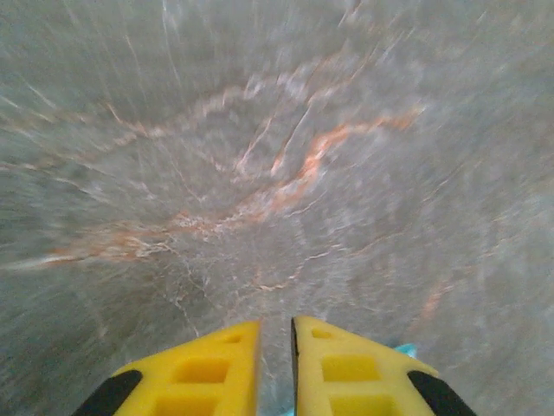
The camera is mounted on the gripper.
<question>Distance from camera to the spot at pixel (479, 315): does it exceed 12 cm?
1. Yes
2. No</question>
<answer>1. Yes</answer>
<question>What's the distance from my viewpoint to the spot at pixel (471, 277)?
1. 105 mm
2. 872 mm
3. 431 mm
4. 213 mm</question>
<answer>4. 213 mm</answer>
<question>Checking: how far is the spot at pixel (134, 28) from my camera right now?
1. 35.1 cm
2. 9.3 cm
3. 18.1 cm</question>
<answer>2. 9.3 cm</answer>
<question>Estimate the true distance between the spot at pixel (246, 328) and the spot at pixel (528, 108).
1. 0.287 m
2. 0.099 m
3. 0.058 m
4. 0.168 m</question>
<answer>1. 0.287 m</answer>
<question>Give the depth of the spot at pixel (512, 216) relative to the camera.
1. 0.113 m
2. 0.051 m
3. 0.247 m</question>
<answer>3. 0.247 m</answer>
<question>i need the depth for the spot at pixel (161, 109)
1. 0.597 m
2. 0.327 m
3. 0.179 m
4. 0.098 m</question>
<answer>4. 0.098 m</answer>
